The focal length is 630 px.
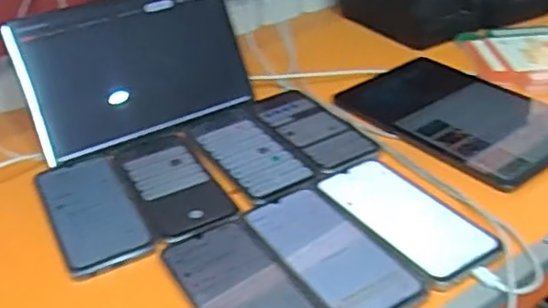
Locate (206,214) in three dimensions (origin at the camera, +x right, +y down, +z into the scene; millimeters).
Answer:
(-62, 57, 586)

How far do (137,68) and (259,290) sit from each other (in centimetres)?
32.9

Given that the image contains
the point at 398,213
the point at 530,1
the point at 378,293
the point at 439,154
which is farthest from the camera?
the point at 530,1

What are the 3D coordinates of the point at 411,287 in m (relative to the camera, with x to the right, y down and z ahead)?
(0.107, 0.104, 0.496)

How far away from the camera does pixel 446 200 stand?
583 mm

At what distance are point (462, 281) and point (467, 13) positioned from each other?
526 mm

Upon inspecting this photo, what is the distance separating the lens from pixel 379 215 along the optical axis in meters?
0.569

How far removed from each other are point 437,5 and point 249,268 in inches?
21.23

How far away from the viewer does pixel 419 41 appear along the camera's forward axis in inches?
35.23

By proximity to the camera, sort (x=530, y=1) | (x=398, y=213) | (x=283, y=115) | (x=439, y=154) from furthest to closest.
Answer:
1. (x=530, y=1)
2. (x=283, y=115)
3. (x=439, y=154)
4. (x=398, y=213)

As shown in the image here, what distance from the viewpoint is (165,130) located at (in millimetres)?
719

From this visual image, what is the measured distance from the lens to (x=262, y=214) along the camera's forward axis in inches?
22.87

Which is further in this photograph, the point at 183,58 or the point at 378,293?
the point at 183,58

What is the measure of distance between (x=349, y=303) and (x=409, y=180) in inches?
6.71

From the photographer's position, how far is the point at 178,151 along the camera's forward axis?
67.5 centimetres

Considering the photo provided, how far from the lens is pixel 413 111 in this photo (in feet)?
2.386

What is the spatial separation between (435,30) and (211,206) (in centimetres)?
48.1

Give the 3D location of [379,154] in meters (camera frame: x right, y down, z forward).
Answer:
(0.110, 0.000, 0.659)

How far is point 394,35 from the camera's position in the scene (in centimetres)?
90.5

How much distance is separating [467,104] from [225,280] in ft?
1.224

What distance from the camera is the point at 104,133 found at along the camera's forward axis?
707 millimetres

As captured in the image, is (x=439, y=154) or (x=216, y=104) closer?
(x=439, y=154)

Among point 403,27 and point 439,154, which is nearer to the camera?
point 439,154
